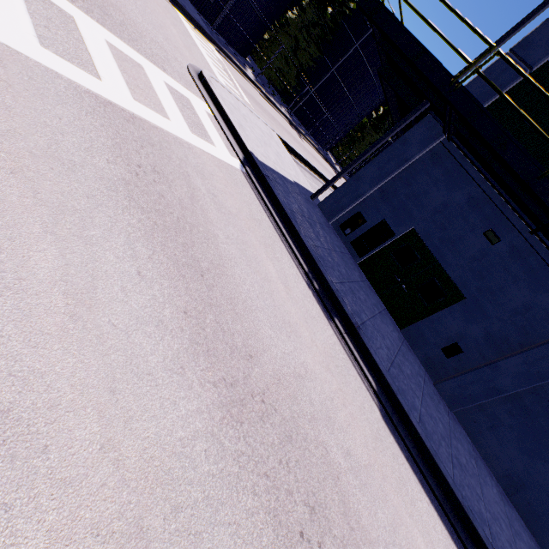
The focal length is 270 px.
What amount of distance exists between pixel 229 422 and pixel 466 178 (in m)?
10.5

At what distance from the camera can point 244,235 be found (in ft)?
18.0

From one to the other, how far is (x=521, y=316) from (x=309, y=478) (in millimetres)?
8942

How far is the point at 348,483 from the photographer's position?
3725mm

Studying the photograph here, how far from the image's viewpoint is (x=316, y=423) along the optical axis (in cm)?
392

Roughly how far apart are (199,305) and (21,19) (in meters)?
4.88

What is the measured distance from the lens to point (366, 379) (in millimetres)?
6094

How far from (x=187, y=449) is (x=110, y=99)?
17.3 feet

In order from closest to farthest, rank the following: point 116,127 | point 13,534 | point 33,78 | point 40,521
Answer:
point 13,534 < point 40,521 < point 33,78 < point 116,127

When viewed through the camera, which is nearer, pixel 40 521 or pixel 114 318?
pixel 40 521

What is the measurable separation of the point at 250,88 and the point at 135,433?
2053 centimetres

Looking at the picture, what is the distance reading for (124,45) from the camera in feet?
20.5

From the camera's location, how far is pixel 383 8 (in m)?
7.65

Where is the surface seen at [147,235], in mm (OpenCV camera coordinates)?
(-1591, -491, 3451)

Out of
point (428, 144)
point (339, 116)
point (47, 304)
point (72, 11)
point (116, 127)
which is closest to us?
point (47, 304)

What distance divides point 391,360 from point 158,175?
7003mm

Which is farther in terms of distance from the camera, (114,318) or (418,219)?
(418,219)

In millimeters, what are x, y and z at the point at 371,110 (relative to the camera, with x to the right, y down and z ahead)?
(13184, -22441, 37500)

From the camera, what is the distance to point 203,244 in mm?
4250

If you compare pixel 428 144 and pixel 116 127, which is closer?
pixel 116 127

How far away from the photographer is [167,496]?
6.82ft

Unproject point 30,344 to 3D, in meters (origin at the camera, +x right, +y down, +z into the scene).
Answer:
(-1.75, 0.50, 1.96)

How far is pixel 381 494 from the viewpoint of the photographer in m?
4.14
